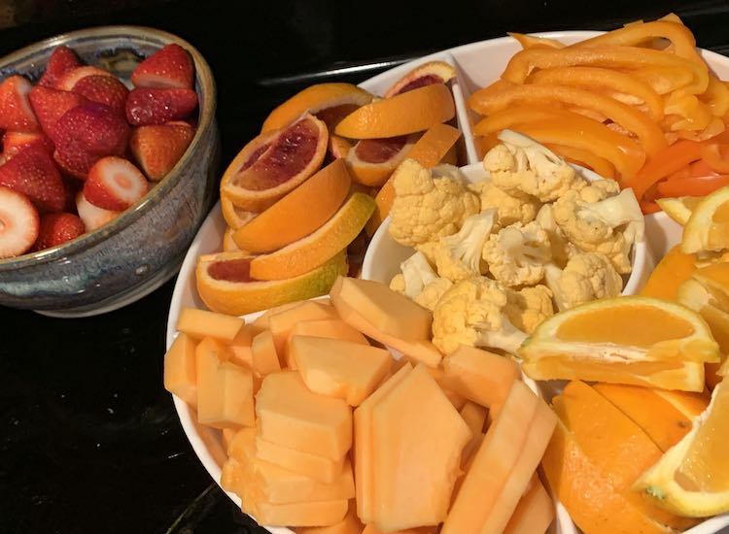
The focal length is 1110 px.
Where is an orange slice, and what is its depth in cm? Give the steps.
Pixel: (258, 294)
Edges: (197, 284), (345, 271)
Size in pixels = sqrt((345 - 197)^2 + (284 - 271)^2) = 149 px
True size ≈ 7.4 cm
Depth = focal length * true size / size in pixels = 1110 * 7.4 / 149 = 55.1 cm
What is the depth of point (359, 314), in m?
0.484
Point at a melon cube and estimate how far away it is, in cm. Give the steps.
Pixel: (339, 366)
Edges: (291, 354), (383, 377)
Size in pixels = sqrt((383 - 291)^2 + (377 - 354)^2) = 95 px
True size ≈ 4.0 cm
Depth = focal length * true size / size in pixels = 1110 * 4.0 / 95 = 46.7 cm
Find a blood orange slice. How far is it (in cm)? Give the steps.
Pixel: (275, 163)
Edges: (229, 198), (326, 125)
Size in pixels = sqrt((326 - 229)^2 + (198 - 125)^2) = 121 px
True size ≈ 6.2 cm
Depth = focal length * true size / size in pixels = 1110 * 6.2 / 121 = 56.9 cm
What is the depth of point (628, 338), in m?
0.448
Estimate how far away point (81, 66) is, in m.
0.622
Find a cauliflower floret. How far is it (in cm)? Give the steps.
Pixel: (530, 168)
Edges: (487, 152), (580, 188)
Size in pixels = sqrt((580 - 487)^2 + (188 - 152)^2) = 100 px
True size ≈ 4.7 cm
Depth = focal length * true size / size in pixels = 1110 * 4.7 / 100 = 52.2 cm
